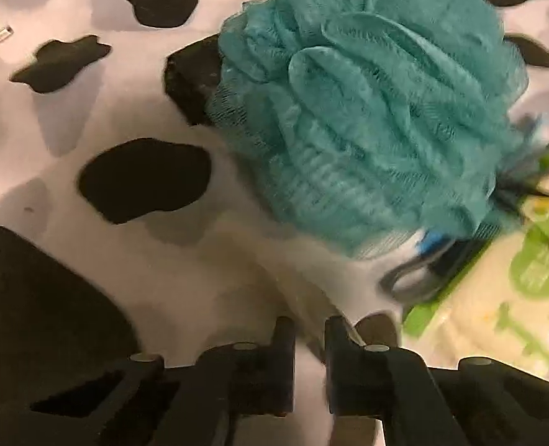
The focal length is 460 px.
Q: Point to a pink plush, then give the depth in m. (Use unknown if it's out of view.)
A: unknown
